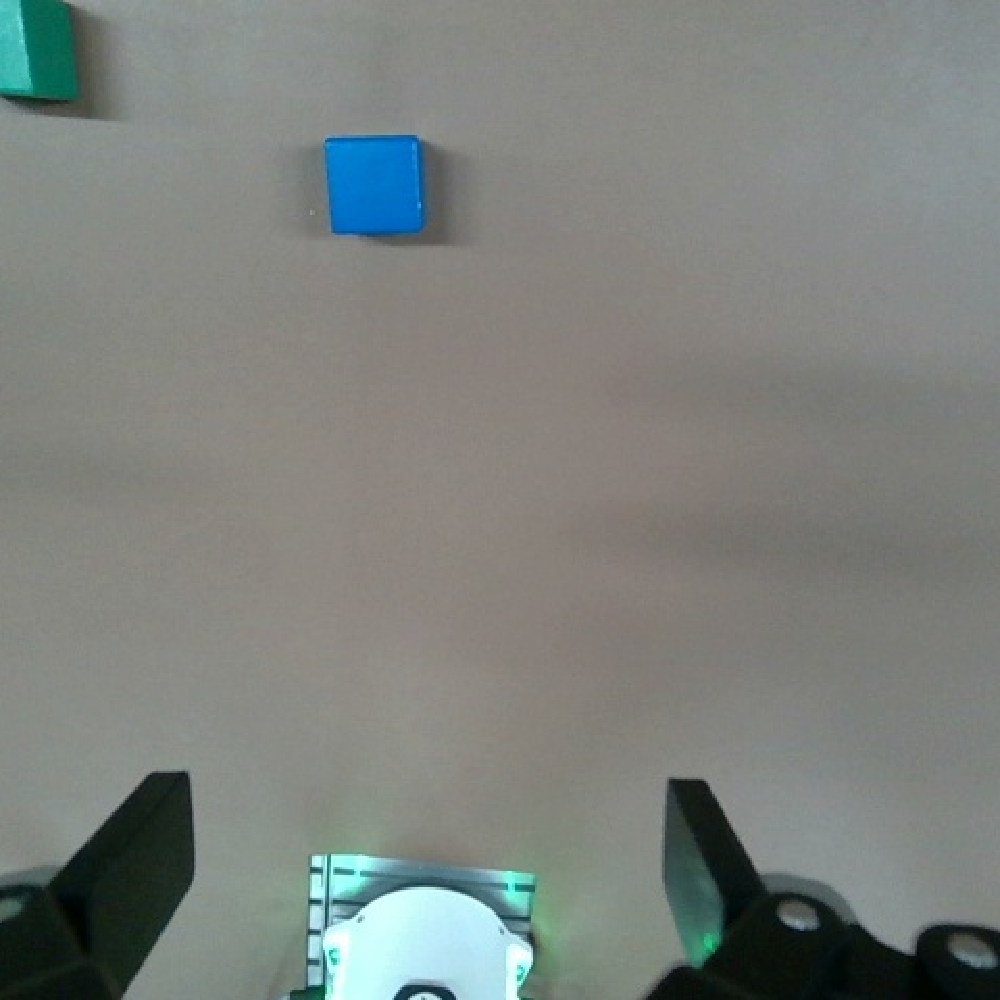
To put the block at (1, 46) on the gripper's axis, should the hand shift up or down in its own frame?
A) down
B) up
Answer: B
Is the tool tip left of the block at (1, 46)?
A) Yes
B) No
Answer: B
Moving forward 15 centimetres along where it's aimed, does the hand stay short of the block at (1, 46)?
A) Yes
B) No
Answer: A
